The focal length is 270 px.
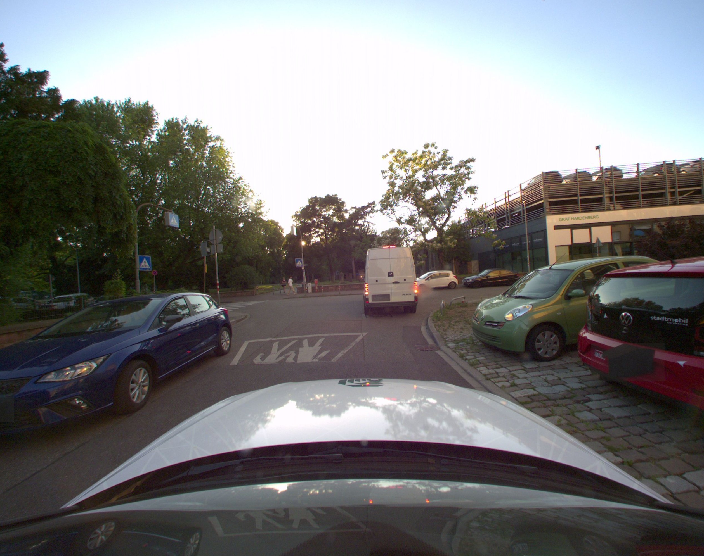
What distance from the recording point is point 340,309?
12.5 meters

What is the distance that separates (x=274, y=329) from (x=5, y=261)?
24.2 ft

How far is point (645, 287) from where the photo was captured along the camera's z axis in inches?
101

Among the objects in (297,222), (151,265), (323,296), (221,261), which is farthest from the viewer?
(297,222)

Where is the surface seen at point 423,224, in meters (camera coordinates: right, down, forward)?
(6.48, -4.75, 24.33)

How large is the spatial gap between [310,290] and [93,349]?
23.3m

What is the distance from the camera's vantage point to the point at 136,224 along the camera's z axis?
27.1 ft

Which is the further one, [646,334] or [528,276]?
[528,276]

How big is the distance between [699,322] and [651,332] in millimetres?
299

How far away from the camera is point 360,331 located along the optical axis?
7.70m

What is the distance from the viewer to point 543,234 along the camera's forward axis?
82.3ft

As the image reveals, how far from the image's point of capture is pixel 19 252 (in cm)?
787

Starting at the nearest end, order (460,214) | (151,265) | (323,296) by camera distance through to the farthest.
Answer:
1. (151,265)
2. (323,296)
3. (460,214)

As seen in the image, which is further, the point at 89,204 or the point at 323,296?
the point at 323,296

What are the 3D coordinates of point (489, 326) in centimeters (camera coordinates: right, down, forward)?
(247, 86, 486)

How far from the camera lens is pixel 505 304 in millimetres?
4911

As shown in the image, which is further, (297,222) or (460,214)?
(297,222)

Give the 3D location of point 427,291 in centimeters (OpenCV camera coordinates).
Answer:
(587, 101, 2091)

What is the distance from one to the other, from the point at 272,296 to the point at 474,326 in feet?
74.6

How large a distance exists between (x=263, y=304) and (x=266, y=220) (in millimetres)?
17193

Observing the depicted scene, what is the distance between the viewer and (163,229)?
28095mm

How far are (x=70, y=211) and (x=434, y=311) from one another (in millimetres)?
10525

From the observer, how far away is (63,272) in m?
31.0
